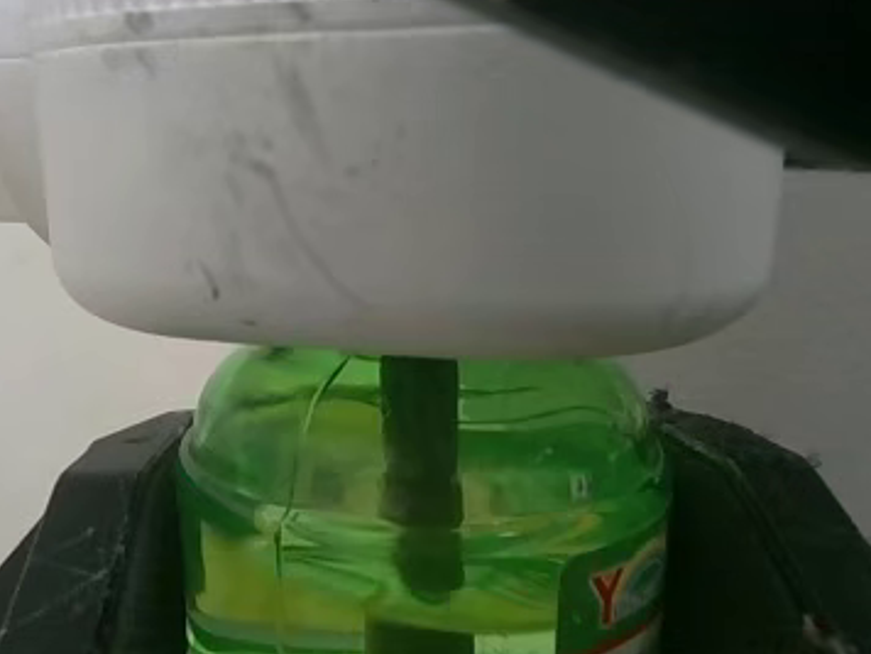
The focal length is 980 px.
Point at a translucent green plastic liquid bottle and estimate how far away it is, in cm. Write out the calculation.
Position in the image: (439, 635)
Endpoints: (186, 581), (658, 600)
Apparent size = √((658 - 186)² + (600 - 581)²) = 472 px
Real size ≈ 3.7 cm
Distance from the camera = focal length × real size / apparent size = 980 × 3.7 / 472 = 7.7 cm
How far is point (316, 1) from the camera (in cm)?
5.3
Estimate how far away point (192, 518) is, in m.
0.078
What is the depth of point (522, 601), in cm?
7.1
